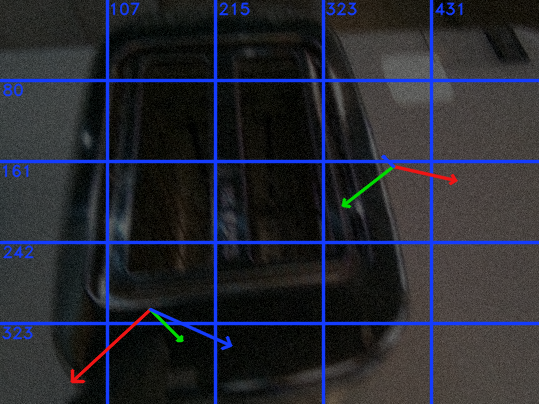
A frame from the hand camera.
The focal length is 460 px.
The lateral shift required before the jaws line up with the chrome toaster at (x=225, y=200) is 0.050 meters left.
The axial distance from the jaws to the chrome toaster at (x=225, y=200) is 0.119 meters.
